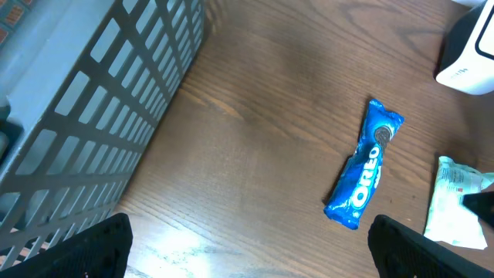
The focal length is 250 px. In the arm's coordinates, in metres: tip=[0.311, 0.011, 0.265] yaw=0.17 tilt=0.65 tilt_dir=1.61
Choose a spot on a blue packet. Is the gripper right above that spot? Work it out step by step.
Blue packet: at (360, 176)
Going straight down, the gripper lands at: (228, 198)
Offset right in the picture ≈ 0.179 m
Offset up in the picture ≈ 0.032 m
Picture right, in the arm's axes = (cos(yaw), sin(yaw)) = (cos(0.17), sin(0.17)) = (0.986, 0.169)
Picture up, in the arm's axes = (-sin(yaw), cos(yaw)) = (-0.169, 0.986)
Move = offset right · picture right + offset up · picture up = 0.179 · (0.986, 0.169) + 0.032 · (-0.169, 0.986) = (0.171, 0.062) m
Target = tip + move = (0.311, 0.011) + (0.171, 0.062) = (0.482, 0.073) m
Distance to move = √(0.171² + 0.062²) = 0.182 m
Lined up (within 0.02 m)? 0.182 ≥ 0.02, so no
